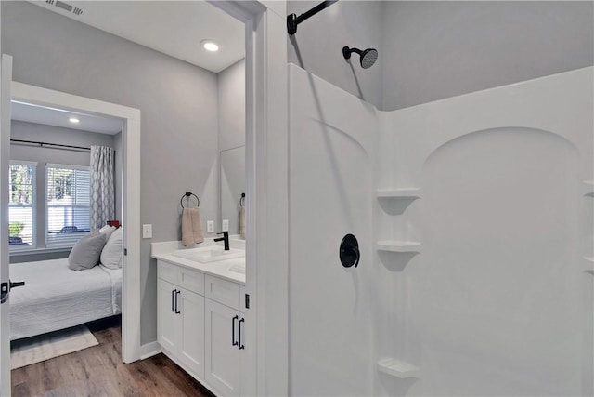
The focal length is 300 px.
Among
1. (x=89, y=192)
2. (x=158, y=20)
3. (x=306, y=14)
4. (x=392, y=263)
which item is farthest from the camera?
(x=89, y=192)

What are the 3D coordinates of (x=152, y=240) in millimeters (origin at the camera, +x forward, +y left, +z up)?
(2582, 1247, -361)

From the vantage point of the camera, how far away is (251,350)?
1066 mm

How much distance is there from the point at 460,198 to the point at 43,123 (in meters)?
5.84

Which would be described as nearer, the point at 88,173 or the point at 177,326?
the point at 177,326

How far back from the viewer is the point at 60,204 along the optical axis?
5.00m

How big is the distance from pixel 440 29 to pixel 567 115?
28.7 inches

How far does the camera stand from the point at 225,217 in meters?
2.95

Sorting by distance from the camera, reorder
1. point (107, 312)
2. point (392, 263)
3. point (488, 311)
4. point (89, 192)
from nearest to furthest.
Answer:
1. point (488, 311)
2. point (392, 263)
3. point (107, 312)
4. point (89, 192)

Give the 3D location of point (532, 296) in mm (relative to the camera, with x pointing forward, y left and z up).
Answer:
(1241, -977, -405)

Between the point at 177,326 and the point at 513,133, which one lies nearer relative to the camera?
the point at 513,133

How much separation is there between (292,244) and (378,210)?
65cm

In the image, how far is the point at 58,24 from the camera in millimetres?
2133

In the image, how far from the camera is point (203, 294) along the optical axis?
1.99 m

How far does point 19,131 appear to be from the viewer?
14.7 feet

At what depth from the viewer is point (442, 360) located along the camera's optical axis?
146 cm

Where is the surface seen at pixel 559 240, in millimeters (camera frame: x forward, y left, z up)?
(1183, -1038, -165)

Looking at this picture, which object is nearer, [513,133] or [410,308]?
[513,133]

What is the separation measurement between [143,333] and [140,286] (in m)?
0.39

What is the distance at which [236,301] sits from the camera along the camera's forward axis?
1.73 meters

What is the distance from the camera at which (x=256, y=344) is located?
106 centimetres

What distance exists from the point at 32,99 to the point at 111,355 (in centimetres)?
209

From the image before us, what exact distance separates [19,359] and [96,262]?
1.23 metres
